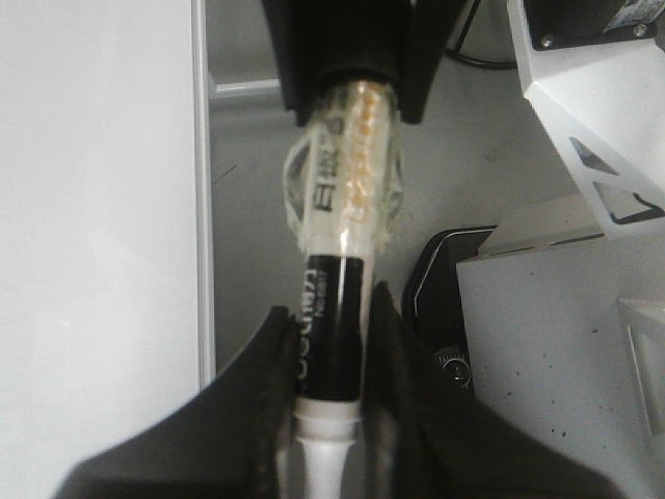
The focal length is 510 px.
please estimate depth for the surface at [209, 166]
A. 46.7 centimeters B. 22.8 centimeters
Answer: A. 46.7 centimeters
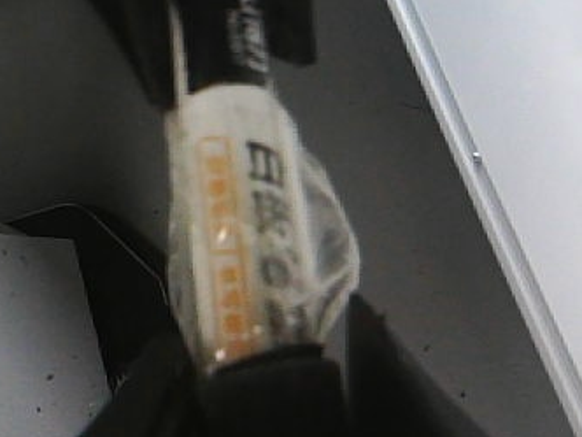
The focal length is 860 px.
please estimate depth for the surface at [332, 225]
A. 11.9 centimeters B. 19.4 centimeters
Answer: A. 11.9 centimeters
